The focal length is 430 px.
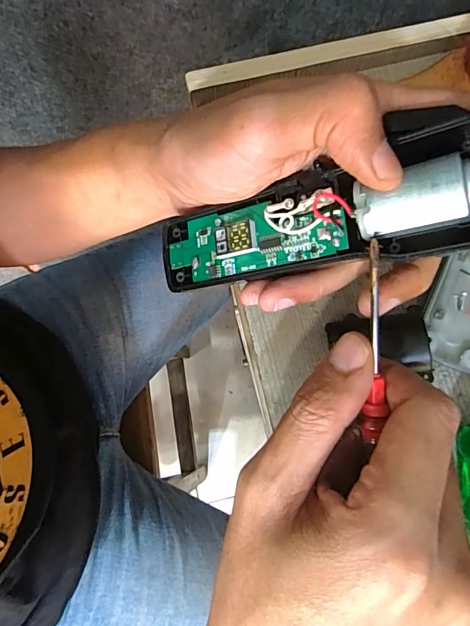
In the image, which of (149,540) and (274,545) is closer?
(274,545)

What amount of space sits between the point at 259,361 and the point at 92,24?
0.419 m

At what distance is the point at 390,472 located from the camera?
0.133 meters

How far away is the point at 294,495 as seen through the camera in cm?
15.4

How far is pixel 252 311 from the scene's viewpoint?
0.718 ft

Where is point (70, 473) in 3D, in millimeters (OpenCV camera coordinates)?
(-163, 158, 444)

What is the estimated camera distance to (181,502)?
55.1 cm

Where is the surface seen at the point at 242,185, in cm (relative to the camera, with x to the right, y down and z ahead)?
(0.3, -4.9, 16.1)

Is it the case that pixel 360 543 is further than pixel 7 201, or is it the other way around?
pixel 7 201

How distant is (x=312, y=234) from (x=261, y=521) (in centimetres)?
10.7

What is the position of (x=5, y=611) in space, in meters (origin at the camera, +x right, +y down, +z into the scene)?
(-0.210, 0.274, 0.419)

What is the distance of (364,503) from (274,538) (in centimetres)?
3.5

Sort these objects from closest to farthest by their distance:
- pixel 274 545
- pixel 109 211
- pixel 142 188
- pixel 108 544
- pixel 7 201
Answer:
pixel 274 545, pixel 142 188, pixel 109 211, pixel 7 201, pixel 108 544

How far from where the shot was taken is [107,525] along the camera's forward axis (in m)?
0.489

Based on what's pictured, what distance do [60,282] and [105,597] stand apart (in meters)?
0.352

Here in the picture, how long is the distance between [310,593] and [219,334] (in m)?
0.973

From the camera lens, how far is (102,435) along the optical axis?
507 mm

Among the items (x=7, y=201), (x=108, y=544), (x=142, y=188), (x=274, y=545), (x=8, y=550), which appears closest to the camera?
(x=274, y=545)

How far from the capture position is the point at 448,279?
0.682 feet

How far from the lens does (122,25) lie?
1.443 ft

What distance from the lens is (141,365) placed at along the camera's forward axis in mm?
566

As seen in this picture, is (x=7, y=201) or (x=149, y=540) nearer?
(x=7, y=201)
